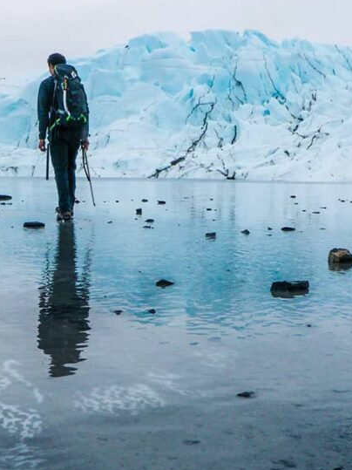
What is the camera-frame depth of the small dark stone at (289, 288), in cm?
452.0
